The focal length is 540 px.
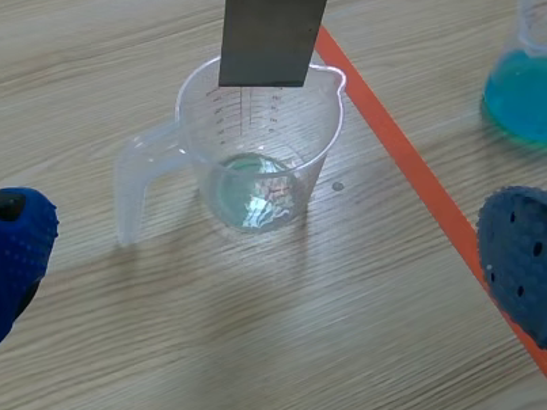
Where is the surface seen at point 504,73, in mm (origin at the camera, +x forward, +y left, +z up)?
(389, -163, 93)

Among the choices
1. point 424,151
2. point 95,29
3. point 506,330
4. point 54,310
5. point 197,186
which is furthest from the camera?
point 95,29

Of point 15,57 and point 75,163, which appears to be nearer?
point 75,163

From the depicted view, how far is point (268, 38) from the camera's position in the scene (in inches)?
8.42

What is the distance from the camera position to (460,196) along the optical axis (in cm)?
38.3

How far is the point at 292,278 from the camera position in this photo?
1.114 ft

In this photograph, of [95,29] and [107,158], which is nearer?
[107,158]

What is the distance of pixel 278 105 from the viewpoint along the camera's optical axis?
1.141ft

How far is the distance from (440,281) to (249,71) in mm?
196

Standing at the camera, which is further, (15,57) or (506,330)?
(15,57)

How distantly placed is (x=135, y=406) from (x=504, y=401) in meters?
0.21

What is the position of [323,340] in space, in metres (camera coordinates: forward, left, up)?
(0.321, -0.029, -0.080)

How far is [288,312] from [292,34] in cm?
17.6

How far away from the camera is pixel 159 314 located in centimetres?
32.0

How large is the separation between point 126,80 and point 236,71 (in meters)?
0.21

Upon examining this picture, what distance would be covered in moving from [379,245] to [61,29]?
0.32m

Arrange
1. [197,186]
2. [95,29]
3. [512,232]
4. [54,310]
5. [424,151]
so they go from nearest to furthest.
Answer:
[512,232] < [54,310] < [197,186] < [424,151] < [95,29]

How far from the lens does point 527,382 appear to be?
0.32 m

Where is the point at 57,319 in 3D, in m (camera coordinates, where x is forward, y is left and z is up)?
(0.311, 0.130, -0.069)

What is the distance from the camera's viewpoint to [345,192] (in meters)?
0.38

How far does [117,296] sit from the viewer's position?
0.32m

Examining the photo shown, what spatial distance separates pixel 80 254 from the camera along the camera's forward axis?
335 millimetres

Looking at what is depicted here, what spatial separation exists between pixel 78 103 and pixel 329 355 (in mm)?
259
